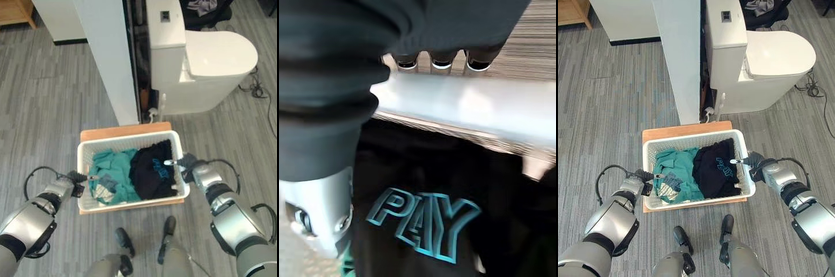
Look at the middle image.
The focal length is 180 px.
What's the camera's distance to the spot at 444,107, in inches?
Answer: Approximately 3.9 in.
please estimate depth for the spot at 328,236
[inches]
Answer: 2.9 in, roughly.
How far does the spot at 478,29 lie from the point of view of this shot, in inches?
Answer: 2.7 in or so.
is the spot at 548,155 behind the spot at 361,60 depth-wise
True or false?
Answer: True.
At what distance from the camera does the spot at 501,177 appear, in inches?
Answer: Around 6.2 in.
Tell me how far it is between the spot at 501,177 and the spot at 478,29. [inches]
Answer: Around 5.1 in.
Please tell me the depth of the spot at 512,219 as seen from the camera. [inches]
Answer: I'd estimate 5.4 in.
